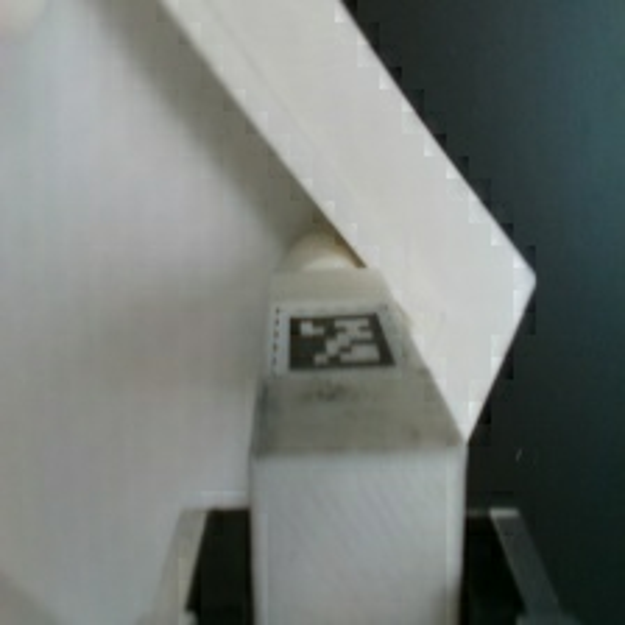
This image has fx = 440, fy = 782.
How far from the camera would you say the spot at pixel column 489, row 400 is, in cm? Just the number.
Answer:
16.8
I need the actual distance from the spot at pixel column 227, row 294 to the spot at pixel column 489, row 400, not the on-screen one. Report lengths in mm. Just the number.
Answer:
100
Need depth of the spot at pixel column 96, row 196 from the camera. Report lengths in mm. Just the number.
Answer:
141
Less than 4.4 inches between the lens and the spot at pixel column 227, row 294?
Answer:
No.
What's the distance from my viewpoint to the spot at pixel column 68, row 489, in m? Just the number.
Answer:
0.153
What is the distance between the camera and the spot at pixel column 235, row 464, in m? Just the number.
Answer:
0.158
